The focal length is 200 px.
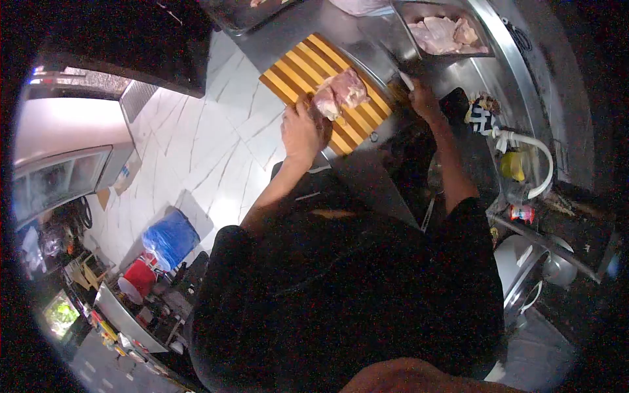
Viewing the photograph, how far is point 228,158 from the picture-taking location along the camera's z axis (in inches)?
50.26

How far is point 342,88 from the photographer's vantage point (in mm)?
424

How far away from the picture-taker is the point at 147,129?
1.181m

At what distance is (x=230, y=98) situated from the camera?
1165 mm

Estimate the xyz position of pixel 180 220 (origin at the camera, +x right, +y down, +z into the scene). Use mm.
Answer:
(-1110, 229, 1298)

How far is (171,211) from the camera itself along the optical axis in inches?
50.66

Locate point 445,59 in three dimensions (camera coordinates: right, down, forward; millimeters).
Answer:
(418, -443, 463)

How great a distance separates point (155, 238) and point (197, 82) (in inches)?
44.77

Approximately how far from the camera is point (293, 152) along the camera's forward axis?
37.2cm

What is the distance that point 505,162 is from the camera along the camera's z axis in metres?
0.561

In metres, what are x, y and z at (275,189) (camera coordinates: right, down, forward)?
(-0.083, -0.003, 0.366)

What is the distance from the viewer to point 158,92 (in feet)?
3.477

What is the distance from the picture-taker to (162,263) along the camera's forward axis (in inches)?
39.11
